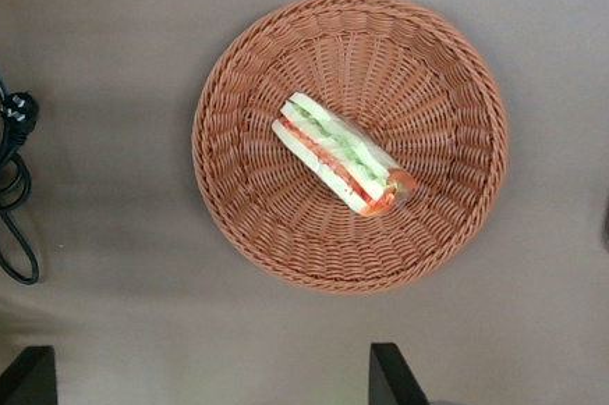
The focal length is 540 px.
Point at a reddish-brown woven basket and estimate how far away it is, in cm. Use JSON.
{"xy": [375, 57], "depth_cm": 51.7}
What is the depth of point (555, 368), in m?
0.627
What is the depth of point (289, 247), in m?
0.570
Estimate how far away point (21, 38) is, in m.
0.556
